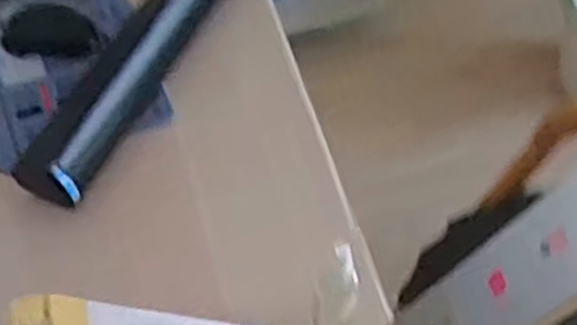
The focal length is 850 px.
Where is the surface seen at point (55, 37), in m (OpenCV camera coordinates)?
(-0.270, -0.144, 1.000)

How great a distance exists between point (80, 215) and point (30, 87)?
18.0 cm

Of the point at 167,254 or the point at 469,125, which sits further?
the point at 469,125

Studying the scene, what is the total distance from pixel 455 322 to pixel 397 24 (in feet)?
5.872

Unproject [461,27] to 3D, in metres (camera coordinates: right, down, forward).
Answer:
(0.406, -0.316, 1.992)

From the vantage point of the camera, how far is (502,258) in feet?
1.141

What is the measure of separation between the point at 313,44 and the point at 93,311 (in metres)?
1.925

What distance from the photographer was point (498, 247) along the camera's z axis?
0.350 metres

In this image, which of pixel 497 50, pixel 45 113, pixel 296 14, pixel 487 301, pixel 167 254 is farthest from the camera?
pixel 296 14

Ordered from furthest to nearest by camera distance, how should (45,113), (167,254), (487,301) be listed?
1. (45,113)
2. (167,254)
3. (487,301)

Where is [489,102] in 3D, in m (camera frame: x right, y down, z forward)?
(0.475, -0.141, 2.000)

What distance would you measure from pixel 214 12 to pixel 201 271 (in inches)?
12.90

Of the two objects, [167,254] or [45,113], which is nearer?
[167,254]

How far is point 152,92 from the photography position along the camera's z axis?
94.6 cm

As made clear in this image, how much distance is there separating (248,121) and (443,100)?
120.5cm

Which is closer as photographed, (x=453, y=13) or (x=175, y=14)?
(x=175, y=14)

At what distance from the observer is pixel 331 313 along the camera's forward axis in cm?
76.2

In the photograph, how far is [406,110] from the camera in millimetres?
2116

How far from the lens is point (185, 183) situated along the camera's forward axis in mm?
895

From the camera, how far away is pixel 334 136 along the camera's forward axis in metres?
2.205

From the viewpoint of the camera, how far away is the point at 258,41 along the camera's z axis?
1002mm

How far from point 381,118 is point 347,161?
14.3cm

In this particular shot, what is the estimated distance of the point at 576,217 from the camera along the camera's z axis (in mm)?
320
